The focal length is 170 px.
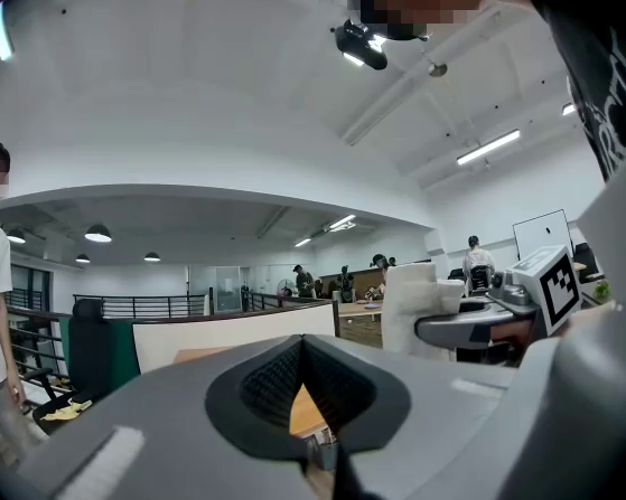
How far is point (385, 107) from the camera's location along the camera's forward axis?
6.637ft

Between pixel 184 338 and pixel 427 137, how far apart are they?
4.650 m

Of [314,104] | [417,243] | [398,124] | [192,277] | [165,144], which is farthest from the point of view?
[192,277]

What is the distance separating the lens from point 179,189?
4.118 feet

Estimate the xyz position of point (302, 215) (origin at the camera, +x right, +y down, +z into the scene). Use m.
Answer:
(-0.307, -1.072, 5.131)

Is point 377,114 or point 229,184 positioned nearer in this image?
point 229,184

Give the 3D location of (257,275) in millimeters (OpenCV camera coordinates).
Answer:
(-1964, 902, 5697)

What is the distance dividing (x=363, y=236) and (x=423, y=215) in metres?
2.293

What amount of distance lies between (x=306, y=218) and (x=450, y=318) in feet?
17.612

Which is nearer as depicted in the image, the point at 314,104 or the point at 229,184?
the point at 229,184

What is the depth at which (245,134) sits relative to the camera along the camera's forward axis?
65.76 inches

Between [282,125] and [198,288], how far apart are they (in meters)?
6.123

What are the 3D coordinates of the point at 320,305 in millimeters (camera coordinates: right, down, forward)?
(80, 558, 1627)

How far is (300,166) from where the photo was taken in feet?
6.441

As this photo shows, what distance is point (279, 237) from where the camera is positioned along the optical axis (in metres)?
6.122

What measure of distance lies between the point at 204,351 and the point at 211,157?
1.761 metres

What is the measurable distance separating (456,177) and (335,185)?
145.13 inches

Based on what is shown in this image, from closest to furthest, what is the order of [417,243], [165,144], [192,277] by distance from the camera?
[165,144], [417,243], [192,277]

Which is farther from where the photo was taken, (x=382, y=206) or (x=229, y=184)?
(x=382, y=206)

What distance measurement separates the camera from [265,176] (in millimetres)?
1679

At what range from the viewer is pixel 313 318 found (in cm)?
155.8

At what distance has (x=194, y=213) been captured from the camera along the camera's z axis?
3.996 meters

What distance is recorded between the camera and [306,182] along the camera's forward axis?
1.937 metres
